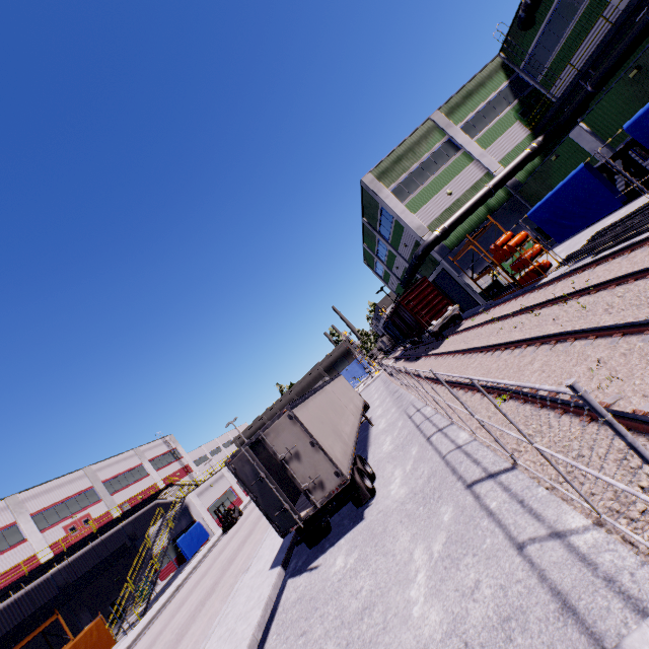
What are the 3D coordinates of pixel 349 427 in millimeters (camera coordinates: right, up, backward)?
(1097, -4545, -14328)

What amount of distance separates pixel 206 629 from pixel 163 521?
26.5 m

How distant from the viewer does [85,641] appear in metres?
19.1

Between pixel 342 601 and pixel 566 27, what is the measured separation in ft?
118

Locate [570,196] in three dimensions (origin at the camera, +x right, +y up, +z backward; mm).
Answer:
(9437, 4923, -12453)

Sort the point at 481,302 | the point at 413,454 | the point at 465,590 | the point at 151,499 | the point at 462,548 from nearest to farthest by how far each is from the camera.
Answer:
the point at 465,590 → the point at 462,548 → the point at 413,454 → the point at 481,302 → the point at 151,499

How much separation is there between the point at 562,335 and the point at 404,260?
28202 mm

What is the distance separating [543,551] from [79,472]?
45.8 metres

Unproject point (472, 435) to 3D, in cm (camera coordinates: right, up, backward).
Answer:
(364, -274, -800)

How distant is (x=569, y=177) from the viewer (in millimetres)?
11984

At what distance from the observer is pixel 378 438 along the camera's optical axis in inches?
664

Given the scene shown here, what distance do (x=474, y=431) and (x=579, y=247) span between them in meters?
15.5

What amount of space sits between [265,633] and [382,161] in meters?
30.9

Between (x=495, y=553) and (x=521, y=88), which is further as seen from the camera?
(x=521, y=88)

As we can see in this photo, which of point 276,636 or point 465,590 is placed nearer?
point 465,590

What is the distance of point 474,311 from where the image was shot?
28344 millimetres

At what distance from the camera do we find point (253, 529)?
68.1 ft

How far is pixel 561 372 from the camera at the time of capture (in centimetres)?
698

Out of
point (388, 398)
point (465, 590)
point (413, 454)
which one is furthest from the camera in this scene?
point (388, 398)

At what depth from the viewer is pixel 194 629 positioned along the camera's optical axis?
1237 centimetres

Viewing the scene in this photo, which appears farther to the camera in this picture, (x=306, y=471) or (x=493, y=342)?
(x=493, y=342)

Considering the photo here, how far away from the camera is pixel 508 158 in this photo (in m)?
27.3

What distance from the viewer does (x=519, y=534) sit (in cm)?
443
